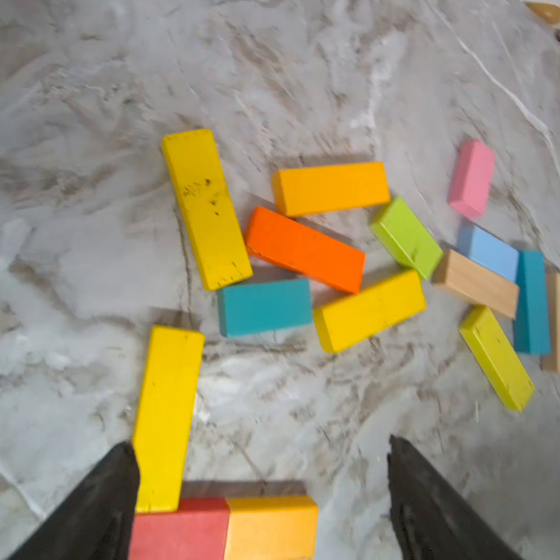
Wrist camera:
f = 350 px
The span of the orange block at (284, 243) from edge to edge is 3.0 cm.
In the depth comparison of the red block at (186, 535) and the short yellow block at (480, 331), the closer one is the red block.
From where the picture was taken, the orange block at (284, 243) is about 23.7 cm away.
